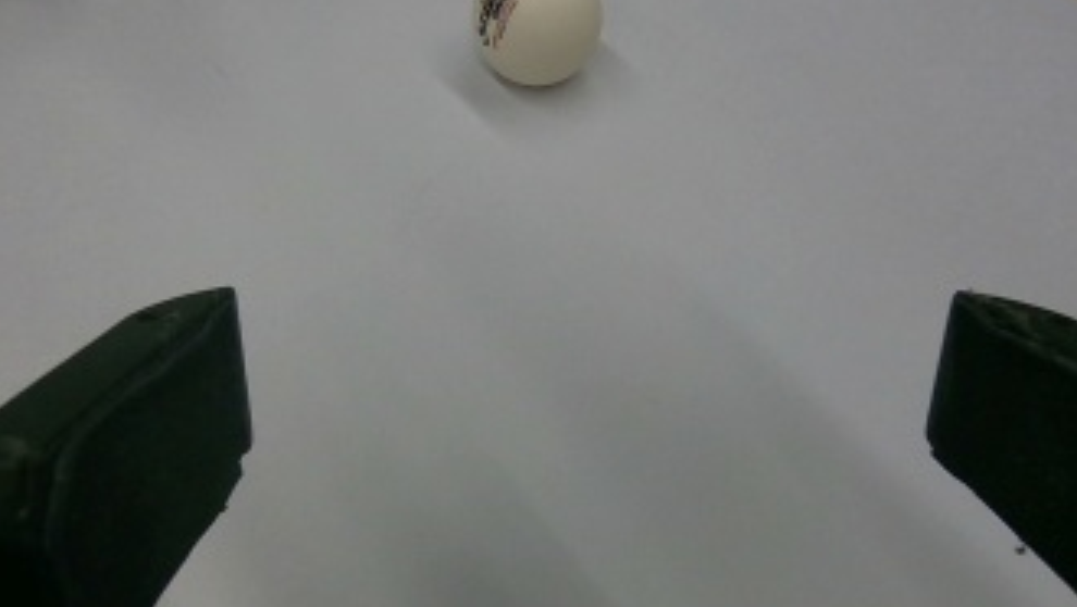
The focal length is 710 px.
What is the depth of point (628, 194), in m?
0.207
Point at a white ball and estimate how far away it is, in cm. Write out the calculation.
Pixel: (536, 17)
Edges: (474, 17), (602, 17)
Apparent size = 602 - 474 = 128 px
Real size ~ 3.7 cm
Distance = focal length * real size / apparent size = 710 * 3.7 / 128 = 20.5 cm
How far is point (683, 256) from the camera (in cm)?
19.7
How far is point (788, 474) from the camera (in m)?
0.165
